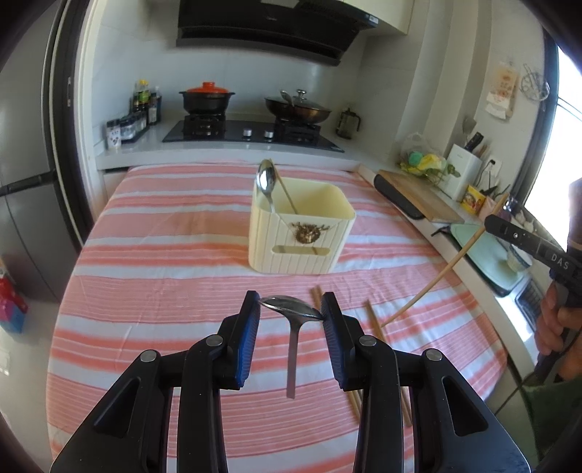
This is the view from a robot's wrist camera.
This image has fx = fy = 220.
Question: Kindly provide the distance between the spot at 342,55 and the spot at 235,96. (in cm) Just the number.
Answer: 64.7

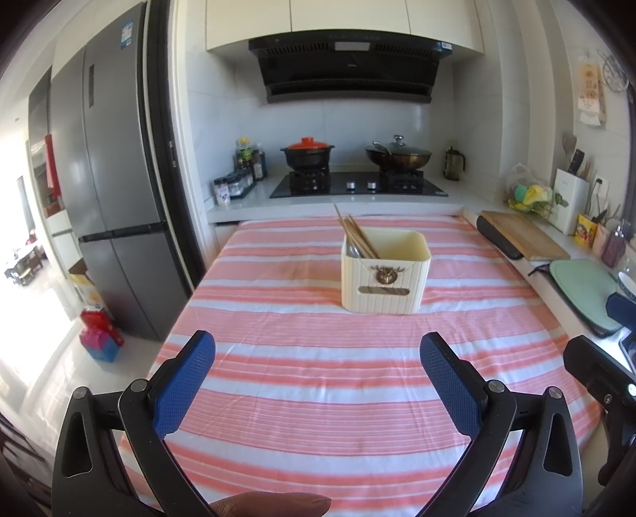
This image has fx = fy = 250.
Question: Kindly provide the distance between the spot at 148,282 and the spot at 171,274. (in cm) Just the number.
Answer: 19.3

